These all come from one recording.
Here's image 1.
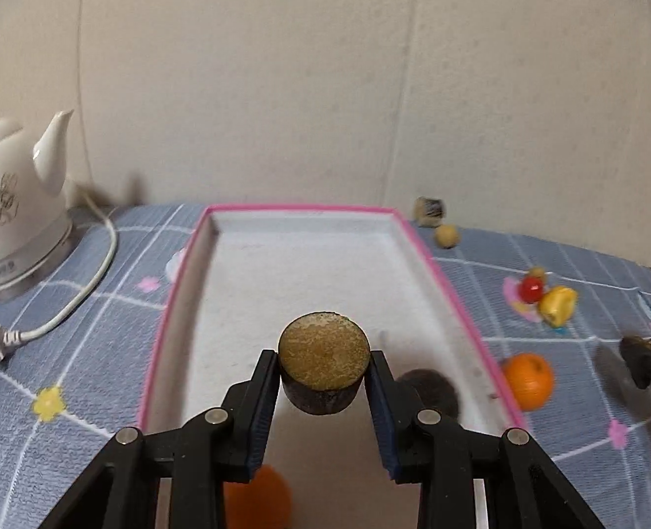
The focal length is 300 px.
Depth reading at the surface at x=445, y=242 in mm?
Approx. 304 mm.

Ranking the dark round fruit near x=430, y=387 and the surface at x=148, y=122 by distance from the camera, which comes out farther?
The surface at x=148, y=122.

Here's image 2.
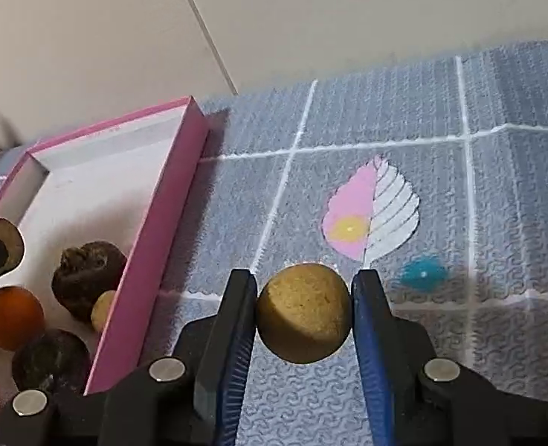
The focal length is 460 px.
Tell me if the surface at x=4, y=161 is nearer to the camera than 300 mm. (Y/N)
N.

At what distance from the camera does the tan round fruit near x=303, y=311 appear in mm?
Approx. 113 mm.

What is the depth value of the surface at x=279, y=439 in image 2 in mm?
Approx. 167 mm.

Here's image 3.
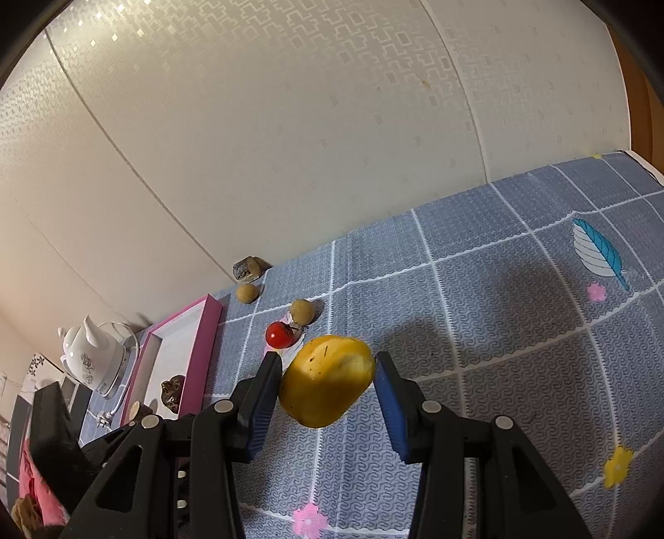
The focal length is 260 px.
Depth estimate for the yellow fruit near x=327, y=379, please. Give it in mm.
Approx. 99 mm.

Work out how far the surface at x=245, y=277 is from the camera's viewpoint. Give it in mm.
Approx. 339 mm.

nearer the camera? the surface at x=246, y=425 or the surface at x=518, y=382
The surface at x=246, y=425.

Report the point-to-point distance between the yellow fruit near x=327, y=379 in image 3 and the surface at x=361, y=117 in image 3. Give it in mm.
Approx. 242 mm.

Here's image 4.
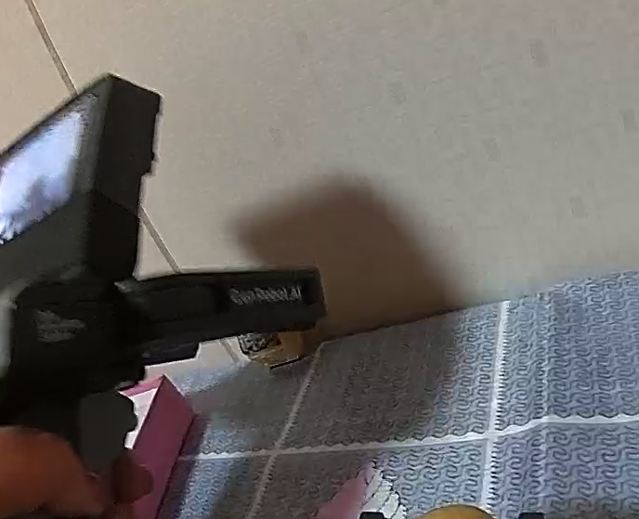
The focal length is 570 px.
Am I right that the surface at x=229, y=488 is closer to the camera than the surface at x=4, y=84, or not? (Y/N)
Y.

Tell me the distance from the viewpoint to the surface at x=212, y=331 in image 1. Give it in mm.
Approx. 192 mm.

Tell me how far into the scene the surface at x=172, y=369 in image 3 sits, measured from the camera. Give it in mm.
Approx. 320 mm.

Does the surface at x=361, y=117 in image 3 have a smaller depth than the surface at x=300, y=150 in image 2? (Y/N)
Y.

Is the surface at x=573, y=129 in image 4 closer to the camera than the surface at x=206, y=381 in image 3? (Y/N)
Y.

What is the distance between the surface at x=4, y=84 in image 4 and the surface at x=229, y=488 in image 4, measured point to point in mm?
Approx. 275 mm.

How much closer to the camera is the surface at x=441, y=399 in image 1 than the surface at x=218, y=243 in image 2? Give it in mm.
114 mm.

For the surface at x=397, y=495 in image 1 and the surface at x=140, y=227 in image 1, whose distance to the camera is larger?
The surface at x=140, y=227 in image 1.

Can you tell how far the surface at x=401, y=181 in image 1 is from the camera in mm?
Approx. 338 mm.

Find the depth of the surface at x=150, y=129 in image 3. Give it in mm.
Approx. 209 mm.

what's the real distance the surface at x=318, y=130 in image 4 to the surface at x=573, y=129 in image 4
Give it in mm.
Approx. 116 mm.

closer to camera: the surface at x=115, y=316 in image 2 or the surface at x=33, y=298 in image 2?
The surface at x=115, y=316 in image 2.

